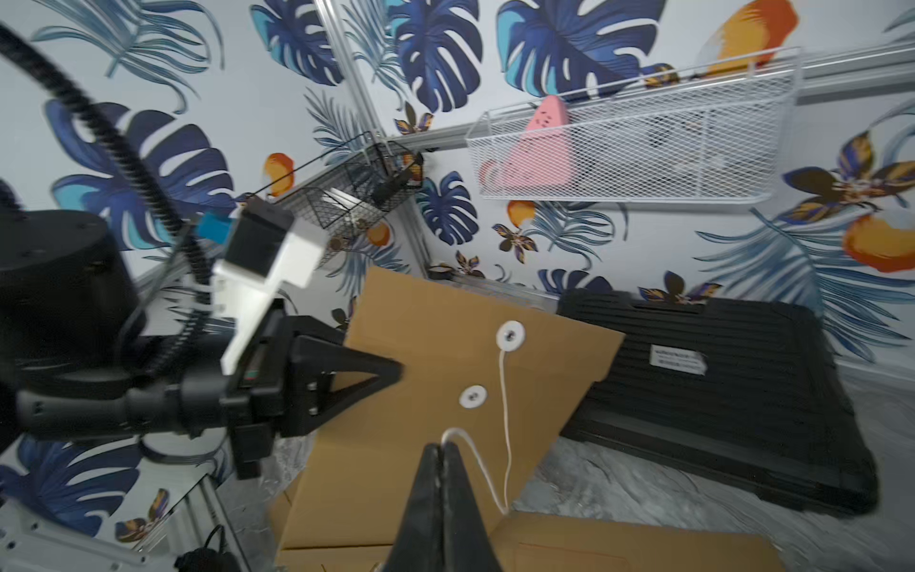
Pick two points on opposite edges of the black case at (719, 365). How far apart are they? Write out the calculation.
True span ≈ 27.6 cm
Edges: (713, 478), (724, 299)
Apparent span = √((724 - 713)² + (478 - 299)²) = 179 px
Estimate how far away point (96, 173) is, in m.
0.50
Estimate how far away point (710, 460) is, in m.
0.40
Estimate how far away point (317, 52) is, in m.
0.73
